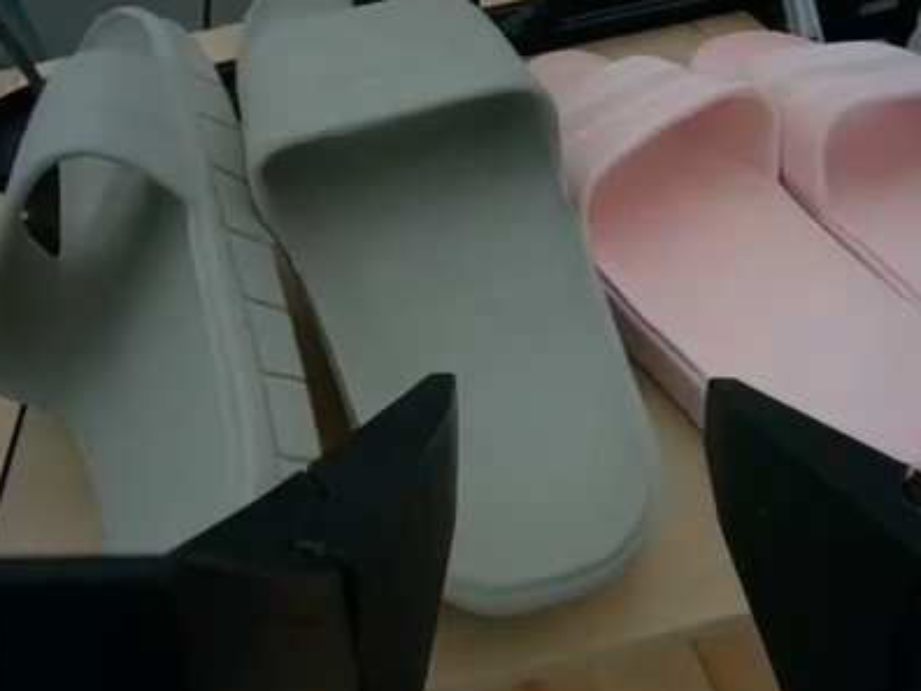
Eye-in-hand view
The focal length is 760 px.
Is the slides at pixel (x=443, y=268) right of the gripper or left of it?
left
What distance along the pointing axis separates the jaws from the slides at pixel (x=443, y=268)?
13.4 cm
